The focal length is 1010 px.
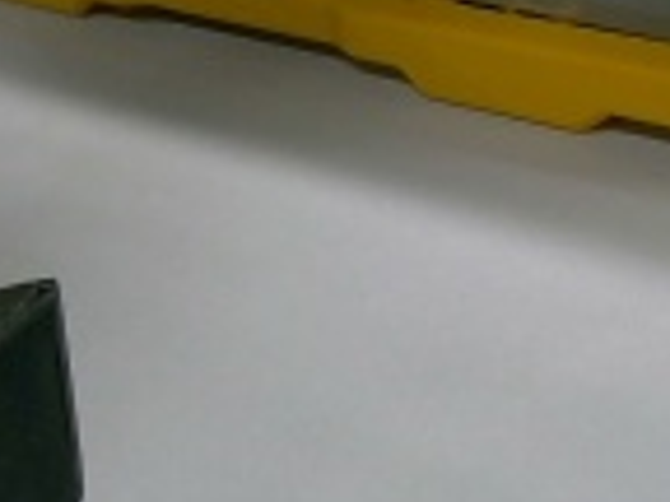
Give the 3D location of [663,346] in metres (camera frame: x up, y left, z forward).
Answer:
(-0.020, -0.068, 0.203)

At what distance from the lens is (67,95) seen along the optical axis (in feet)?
1.051

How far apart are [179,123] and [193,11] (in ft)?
0.176

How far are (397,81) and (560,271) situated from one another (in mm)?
98

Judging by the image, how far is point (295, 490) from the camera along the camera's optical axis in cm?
18.9

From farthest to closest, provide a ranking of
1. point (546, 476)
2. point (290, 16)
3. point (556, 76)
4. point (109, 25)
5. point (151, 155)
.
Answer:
1. point (109, 25)
2. point (290, 16)
3. point (151, 155)
4. point (556, 76)
5. point (546, 476)

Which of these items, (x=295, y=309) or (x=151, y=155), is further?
(x=151, y=155)

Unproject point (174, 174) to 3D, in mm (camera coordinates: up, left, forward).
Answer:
(21, 42, 277)

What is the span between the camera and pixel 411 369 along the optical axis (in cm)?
20.8

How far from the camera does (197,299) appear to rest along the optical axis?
236 millimetres

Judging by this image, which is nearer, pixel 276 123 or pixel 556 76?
pixel 556 76

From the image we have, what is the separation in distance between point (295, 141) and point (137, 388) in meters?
0.093

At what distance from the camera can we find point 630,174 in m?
0.249

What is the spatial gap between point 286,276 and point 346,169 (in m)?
0.043

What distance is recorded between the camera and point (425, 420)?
19.7 cm

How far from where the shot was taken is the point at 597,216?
0.238 m

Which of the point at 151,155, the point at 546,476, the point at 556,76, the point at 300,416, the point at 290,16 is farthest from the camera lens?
the point at 290,16

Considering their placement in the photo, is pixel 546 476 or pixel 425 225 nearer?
pixel 546 476

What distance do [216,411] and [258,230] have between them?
2.32 inches

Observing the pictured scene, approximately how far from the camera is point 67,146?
296 mm

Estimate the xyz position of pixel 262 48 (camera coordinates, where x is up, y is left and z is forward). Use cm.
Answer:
(6.5, 2.2, 32.8)

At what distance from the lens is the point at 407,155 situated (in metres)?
0.269

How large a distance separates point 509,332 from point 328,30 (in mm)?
128
